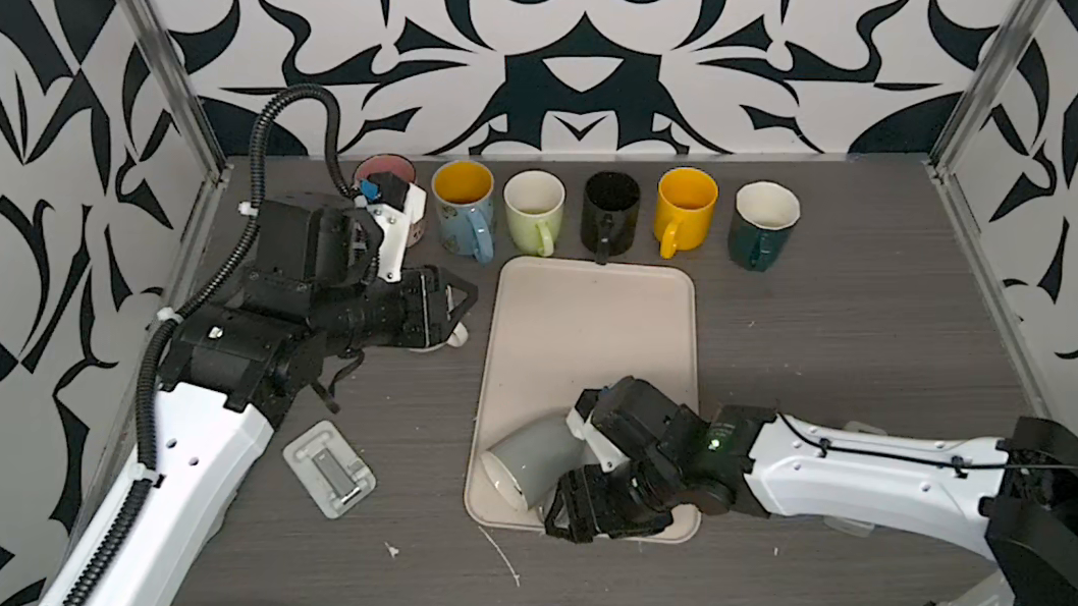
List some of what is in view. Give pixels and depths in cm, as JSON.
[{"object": "dark green mug", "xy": [764, 219], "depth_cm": 105.5}, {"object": "yellow mug", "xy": [685, 204], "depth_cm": 105.3}, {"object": "black mug", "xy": [609, 205], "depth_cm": 108.8}, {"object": "blue butterfly mug", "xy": [464, 199], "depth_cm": 103.6}]
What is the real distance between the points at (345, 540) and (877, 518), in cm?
57.7
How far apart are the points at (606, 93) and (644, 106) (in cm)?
7.2
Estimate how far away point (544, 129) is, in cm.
123.1
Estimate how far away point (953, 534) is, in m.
0.495
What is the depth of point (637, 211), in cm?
107.6
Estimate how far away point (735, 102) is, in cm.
120.4
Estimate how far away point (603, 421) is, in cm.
67.6
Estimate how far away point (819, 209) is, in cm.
118.3
